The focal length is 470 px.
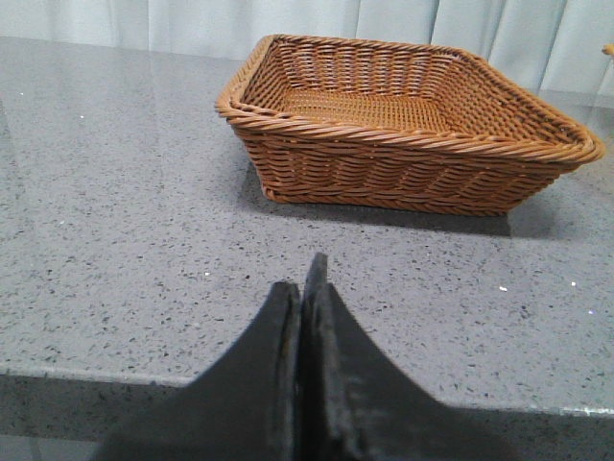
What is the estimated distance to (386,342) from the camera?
0.213 m

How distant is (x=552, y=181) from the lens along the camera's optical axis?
29.8 cm

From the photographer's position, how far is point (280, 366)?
0.242 feet

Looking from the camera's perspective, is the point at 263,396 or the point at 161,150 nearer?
the point at 263,396

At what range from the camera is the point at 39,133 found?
39.9cm

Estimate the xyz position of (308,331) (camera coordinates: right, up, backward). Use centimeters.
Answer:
(0.0, -2.5, -9.7)

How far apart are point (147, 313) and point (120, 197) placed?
0.399ft

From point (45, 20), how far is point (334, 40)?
0.474 meters

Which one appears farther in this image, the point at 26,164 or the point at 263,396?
the point at 26,164

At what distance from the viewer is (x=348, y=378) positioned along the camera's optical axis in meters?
0.067

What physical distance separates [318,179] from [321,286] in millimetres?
203

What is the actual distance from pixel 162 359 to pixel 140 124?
302 mm

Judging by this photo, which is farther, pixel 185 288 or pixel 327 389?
pixel 185 288

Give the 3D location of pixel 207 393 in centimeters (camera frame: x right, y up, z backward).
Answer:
(-1.3, -2.4, -6.3)

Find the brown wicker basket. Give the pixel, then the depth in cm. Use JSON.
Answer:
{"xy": [404, 144], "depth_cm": 26.8}

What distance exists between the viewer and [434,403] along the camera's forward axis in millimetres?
63

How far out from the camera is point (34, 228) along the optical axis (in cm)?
27.1

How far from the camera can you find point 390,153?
277mm
